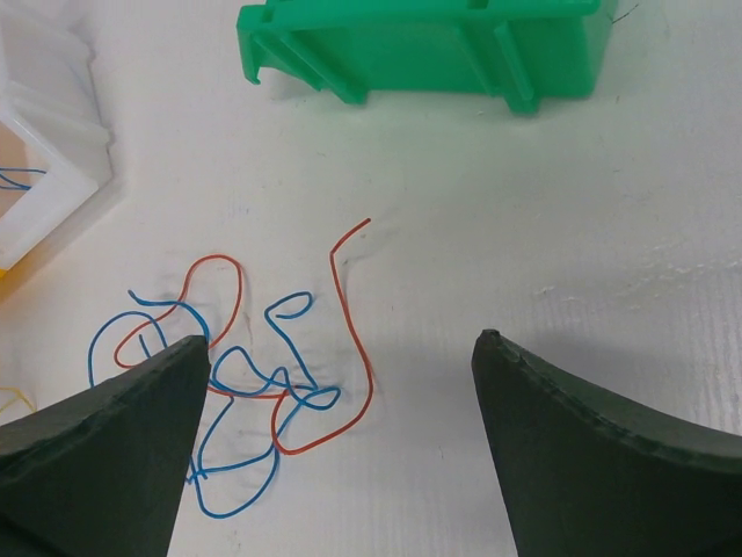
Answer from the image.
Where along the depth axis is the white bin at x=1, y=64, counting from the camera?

Approximately 12.7 inches

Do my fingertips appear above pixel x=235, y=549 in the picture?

Yes

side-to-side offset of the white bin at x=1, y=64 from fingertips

Left 8.8 inches

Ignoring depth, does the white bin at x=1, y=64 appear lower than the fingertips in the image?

No

